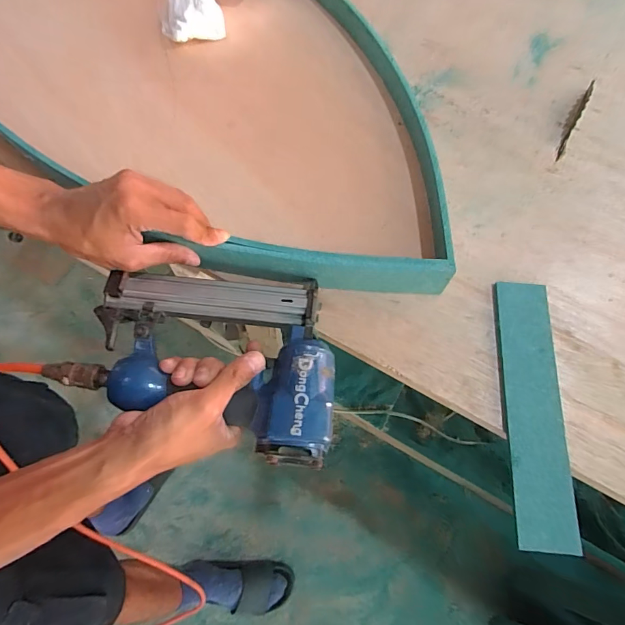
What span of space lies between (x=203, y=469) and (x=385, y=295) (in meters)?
0.90

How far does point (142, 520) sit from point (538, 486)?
3.379 feet

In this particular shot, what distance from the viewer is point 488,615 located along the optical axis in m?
0.95

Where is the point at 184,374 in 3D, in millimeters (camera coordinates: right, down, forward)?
(-109, 53, 343)

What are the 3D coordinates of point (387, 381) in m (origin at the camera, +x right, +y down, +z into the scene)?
(0.179, 0.164, 0.962)

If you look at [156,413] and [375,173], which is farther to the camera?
[375,173]

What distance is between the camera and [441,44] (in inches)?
21.92

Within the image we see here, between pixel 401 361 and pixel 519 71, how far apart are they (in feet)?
1.44

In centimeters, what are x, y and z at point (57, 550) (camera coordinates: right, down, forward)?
(-34.8, 32.5, 54.8)

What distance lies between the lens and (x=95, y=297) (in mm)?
1261

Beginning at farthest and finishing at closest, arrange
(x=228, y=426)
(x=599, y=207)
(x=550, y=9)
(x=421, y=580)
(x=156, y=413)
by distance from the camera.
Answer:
(x=421, y=580)
(x=550, y=9)
(x=599, y=207)
(x=228, y=426)
(x=156, y=413)

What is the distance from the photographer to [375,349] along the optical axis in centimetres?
39.4

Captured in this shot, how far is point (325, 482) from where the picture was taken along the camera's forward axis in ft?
3.55

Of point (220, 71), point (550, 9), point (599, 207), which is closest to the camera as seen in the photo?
point (599, 207)

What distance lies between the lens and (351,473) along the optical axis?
1087mm

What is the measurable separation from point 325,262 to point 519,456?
24.5cm

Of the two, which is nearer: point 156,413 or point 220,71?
point 156,413

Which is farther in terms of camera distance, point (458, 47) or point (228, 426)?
point (458, 47)

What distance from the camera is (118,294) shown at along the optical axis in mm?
380

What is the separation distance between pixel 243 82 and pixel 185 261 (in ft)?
0.89

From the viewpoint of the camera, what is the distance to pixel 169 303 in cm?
38.4

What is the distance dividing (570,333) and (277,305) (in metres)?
0.30

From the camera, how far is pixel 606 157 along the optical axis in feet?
1.60
